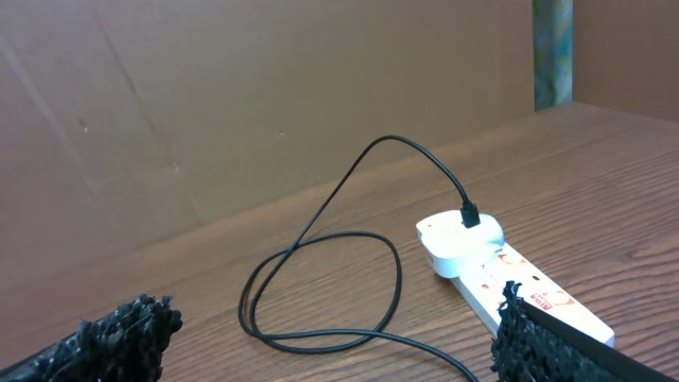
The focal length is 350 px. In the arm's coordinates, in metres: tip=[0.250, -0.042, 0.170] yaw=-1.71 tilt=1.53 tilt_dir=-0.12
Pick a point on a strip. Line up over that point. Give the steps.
Strip: pixel (546, 300)
Going straight down, the gripper lands: below the picture
Gap right in the picture ≈ 0.120 m
Gap up in the picture ≈ 0.126 m
Picture right, in the arm's axes = (cos(yaw), sin(yaw)) = (cos(-1.71), sin(-1.71)) = (-0.139, -0.990)
Picture up, in the arm's axes = (-sin(yaw), cos(yaw)) = (0.990, -0.139)
Move = gap right × picture right + gap up × picture up = 0.120 × (-0.139, -0.990) + 0.126 × (0.990, -0.139) = (0.108, -0.136) m
New position = tip + move = (0.250, -0.042) + (0.108, -0.136) = (0.358, -0.178) m
Length of the move = √(0.108² + (-0.136)²) = 0.174 m
Lined up to begin with (within 0.02 m)? 0.174 ≥ 0.02, so no
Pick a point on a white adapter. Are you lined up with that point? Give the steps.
White adapter: pixel (460, 243)
Going straight down, the gripper lands: below the picture
Gap right in the picture ≈ 0.074 m
Gap up in the picture ≈ 0.179 m
Picture right, in the arm's axes = (cos(yaw), sin(yaw)) = (cos(-1.71), sin(-1.71)) = (-0.139, -0.990)
Picture up, in the arm's axes = (-sin(yaw), cos(yaw)) = (0.990, -0.139)
Move = gap right × picture right + gap up × picture up = 0.074 × (-0.139, -0.990) + 0.179 × (0.990, -0.139) = (0.167, -0.098) m
New position = tip + move = (0.250, -0.042) + (0.167, -0.098) = (0.417, -0.140) m
Length of the move = √(0.167² + (-0.098)²) = 0.194 m
Lined up (within 0.02 m)? 0.194 ≥ 0.02, so no
